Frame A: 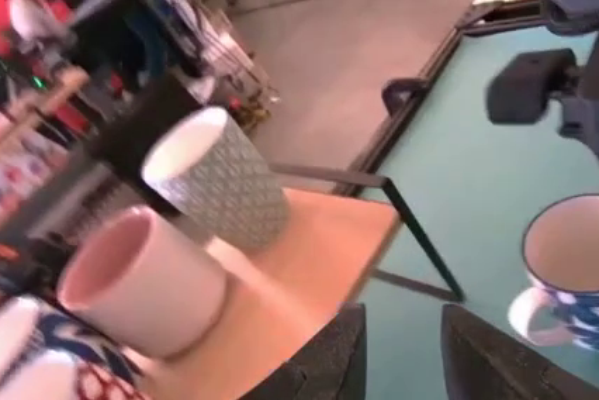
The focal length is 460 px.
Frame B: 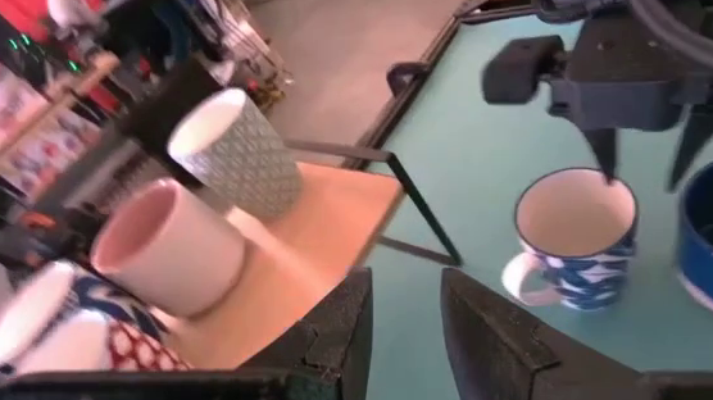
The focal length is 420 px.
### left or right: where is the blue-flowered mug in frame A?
Left

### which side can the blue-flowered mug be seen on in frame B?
Left

